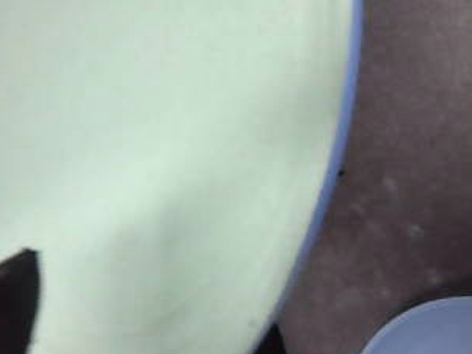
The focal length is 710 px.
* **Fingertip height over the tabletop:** 7.4 inches
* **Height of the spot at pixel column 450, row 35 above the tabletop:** 0.0 inches
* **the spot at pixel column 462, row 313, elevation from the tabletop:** 0.8 inches
